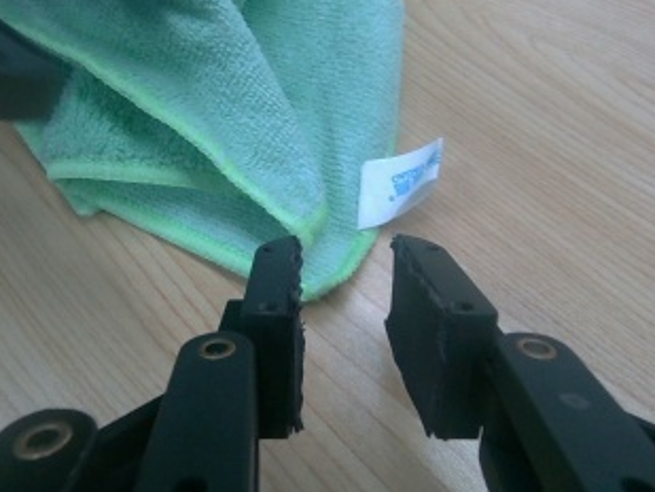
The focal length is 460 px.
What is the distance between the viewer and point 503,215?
149 mm

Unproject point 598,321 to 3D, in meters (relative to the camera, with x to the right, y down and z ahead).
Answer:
(0.075, 0.021, 0.130)

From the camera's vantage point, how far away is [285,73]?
16.2 centimetres

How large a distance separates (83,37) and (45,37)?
0.035 ft

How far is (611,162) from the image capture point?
15.4 centimetres

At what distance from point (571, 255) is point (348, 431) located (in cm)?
8.3

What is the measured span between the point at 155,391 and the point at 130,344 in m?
0.019

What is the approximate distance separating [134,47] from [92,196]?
5.8 centimetres

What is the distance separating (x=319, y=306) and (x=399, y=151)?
0.209ft

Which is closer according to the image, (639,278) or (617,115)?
(639,278)

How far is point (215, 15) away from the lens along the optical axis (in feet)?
0.419

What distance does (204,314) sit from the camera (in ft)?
0.471

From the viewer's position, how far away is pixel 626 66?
6.76 inches

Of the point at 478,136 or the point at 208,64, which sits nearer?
the point at 208,64

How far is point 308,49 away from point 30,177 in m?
0.121

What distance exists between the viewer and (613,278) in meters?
0.136

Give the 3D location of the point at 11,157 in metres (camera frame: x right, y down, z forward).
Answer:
(-0.132, -0.037, 0.186)

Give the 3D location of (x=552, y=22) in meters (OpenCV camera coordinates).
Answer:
(0.089, -0.089, 0.187)

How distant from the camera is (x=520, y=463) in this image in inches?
2.55

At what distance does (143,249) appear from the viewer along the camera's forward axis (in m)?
0.157

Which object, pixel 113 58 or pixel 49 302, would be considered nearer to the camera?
pixel 113 58
